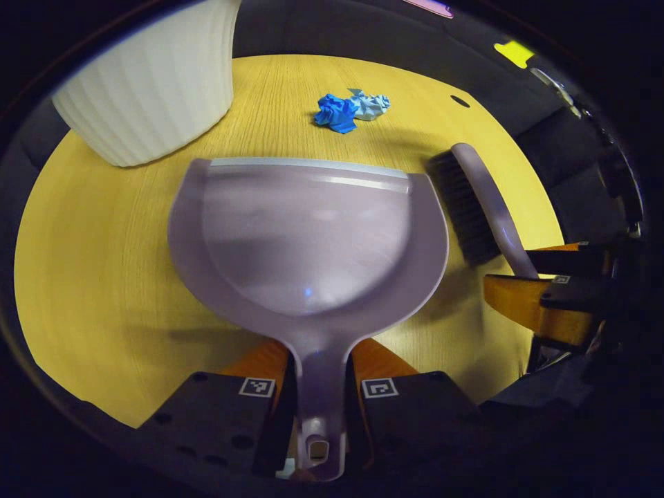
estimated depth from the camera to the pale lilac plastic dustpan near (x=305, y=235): 6 inches
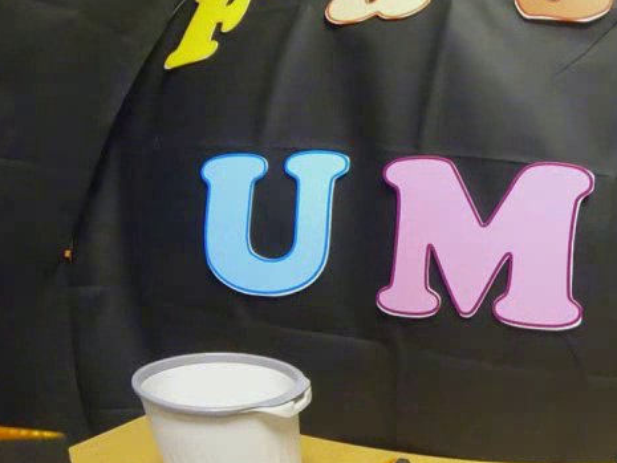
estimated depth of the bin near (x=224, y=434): 15 inches
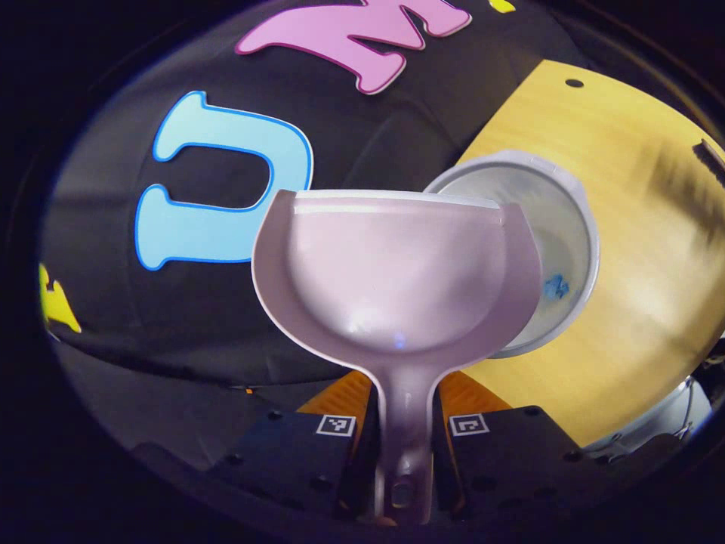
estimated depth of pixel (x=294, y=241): 7 inches
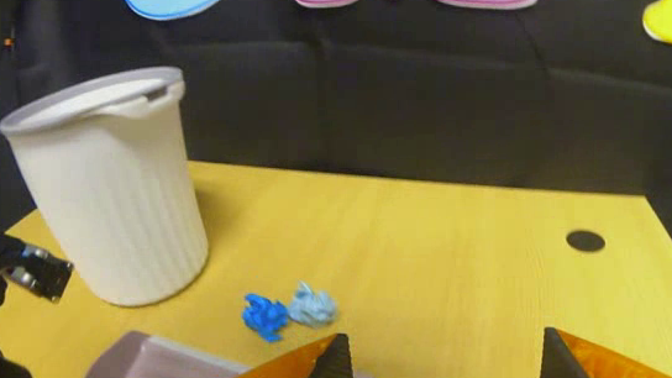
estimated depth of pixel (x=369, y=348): 12 inches
